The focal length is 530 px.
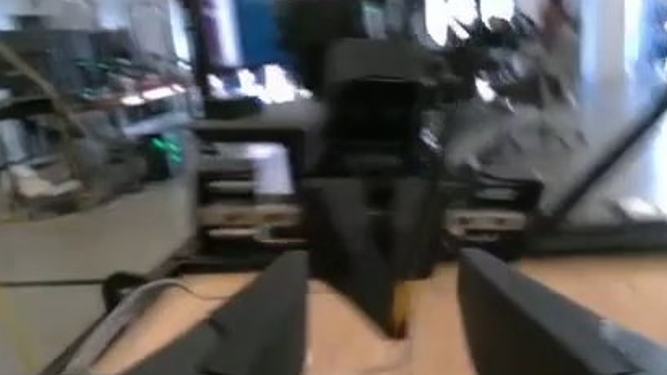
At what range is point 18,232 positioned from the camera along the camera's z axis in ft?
12.46

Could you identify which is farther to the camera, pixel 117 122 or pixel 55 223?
pixel 117 122

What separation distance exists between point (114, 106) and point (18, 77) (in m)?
0.78

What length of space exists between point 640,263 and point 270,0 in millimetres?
1009

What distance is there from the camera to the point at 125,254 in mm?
3184

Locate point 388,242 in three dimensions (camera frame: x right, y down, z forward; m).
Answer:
(0.026, 0.026, 0.249)

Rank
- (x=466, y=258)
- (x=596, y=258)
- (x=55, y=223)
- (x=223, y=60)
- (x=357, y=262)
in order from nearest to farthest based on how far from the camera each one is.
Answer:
1. (x=466, y=258)
2. (x=357, y=262)
3. (x=596, y=258)
4. (x=223, y=60)
5. (x=55, y=223)

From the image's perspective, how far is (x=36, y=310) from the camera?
2566mm

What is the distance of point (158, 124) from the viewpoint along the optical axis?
15.731ft

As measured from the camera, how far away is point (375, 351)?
21.47 inches

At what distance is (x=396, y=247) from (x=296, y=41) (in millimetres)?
144

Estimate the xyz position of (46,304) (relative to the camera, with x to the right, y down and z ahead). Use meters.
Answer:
(-1.447, 0.587, 2.633)

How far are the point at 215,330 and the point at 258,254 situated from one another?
0.73 meters

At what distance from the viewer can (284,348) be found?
3.16 inches

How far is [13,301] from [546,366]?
10.377 ft

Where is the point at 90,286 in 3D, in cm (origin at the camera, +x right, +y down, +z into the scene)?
(-129.0, 52.3, 277.6)

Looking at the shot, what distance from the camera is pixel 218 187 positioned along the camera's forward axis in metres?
0.27

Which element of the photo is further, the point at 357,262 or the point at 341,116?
the point at 341,116

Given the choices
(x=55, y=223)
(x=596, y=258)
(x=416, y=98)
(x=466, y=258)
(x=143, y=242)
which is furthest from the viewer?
(x=55, y=223)

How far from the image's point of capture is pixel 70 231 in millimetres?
3719

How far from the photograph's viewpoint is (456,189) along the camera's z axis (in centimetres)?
27.9

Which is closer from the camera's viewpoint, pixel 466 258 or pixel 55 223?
pixel 466 258

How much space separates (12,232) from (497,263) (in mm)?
4426
